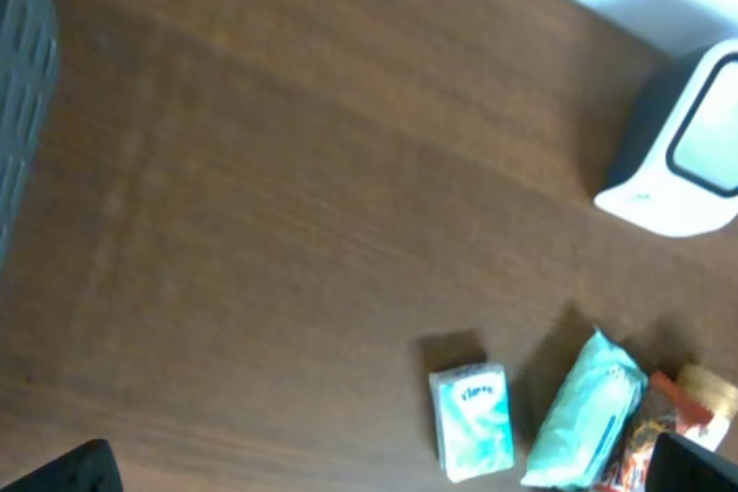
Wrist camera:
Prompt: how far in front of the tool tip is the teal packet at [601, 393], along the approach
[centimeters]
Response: 25.1 cm

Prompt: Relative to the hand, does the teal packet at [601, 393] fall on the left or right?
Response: Right

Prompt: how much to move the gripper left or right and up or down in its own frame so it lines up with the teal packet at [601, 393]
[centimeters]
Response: Right: 15.9 cm, then down: 18.1 cm

